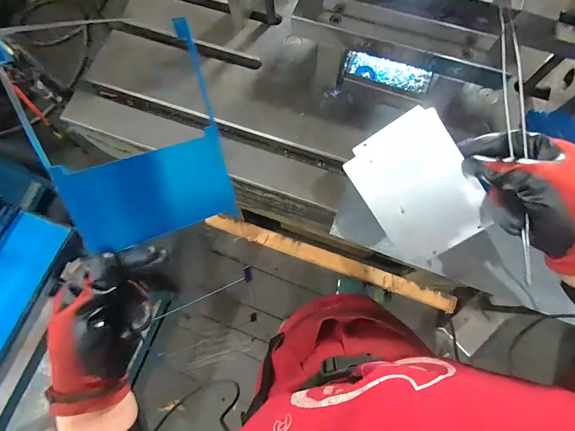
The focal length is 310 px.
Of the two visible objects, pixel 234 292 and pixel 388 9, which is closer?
pixel 388 9

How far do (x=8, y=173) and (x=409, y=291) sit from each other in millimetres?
1646

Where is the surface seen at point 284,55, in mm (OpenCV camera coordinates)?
(-6, -288, 557)

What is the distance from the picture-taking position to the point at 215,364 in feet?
3.987

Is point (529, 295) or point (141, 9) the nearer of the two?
point (529, 295)

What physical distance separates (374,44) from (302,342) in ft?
1.406

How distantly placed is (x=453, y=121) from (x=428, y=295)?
841 millimetres

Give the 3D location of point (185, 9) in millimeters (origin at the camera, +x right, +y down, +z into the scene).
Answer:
(-201, -407, 609)

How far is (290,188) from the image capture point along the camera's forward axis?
1.730 ft

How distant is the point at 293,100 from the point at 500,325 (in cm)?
126.1

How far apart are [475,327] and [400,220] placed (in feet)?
4.041

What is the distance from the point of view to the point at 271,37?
58.5 centimetres

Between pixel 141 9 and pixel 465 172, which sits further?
pixel 141 9

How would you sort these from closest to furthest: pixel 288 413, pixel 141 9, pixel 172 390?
pixel 288 413 < pixel 141 9 < pixel 172 390

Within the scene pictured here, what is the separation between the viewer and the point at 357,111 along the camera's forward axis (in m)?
0.567

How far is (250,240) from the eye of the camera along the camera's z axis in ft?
4.229

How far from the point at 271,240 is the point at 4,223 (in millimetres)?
818

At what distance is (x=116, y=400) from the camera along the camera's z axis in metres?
0.288

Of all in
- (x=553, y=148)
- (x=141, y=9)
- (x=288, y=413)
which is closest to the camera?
(x=288, y=413)

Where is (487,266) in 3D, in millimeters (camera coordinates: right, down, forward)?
(311, 79, 482)

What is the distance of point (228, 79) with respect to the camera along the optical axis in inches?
22.83

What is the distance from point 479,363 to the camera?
1265 millimetres

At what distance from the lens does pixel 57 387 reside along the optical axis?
261mm
